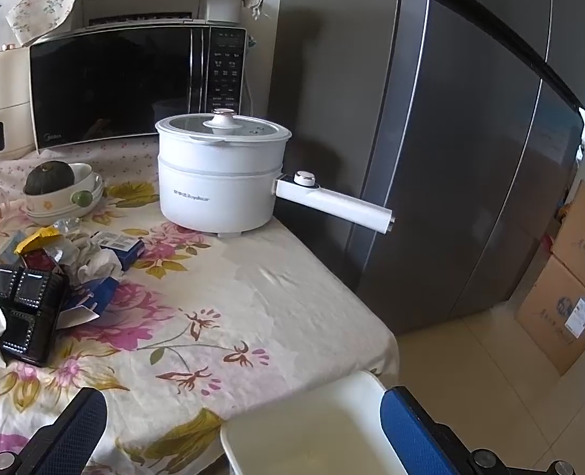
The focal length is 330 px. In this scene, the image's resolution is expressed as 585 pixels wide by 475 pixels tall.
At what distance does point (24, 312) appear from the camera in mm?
268

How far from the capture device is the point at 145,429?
239 mm

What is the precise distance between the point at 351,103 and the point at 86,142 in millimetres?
542

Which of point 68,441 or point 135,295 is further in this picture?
point 135,295

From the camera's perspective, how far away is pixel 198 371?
0.312 metres

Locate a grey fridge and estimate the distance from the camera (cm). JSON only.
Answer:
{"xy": [456, 107], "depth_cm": 50.1}

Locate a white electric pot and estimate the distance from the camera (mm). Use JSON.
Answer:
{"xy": [221, 176], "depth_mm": 492}

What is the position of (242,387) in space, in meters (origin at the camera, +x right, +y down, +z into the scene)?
(-0.048, 0.151, 0.307)

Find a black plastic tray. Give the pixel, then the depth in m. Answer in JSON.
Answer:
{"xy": [31, 313], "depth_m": 0.270}

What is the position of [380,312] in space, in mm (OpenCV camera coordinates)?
(204, 164, 720)

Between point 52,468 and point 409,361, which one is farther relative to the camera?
point 409,361

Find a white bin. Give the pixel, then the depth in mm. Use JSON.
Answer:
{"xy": [317, 470], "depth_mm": 446}

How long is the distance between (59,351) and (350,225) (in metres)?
0.547

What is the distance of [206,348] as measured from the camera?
0.343 m

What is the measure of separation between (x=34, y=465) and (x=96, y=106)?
68.7cm

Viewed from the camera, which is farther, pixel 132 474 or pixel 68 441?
pixel 132 474

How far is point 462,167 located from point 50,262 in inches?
27.86

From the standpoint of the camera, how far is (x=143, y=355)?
12.36 inches

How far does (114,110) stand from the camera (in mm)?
575

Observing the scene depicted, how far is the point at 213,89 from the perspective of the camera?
2.080 ft

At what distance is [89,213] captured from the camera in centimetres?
55.9
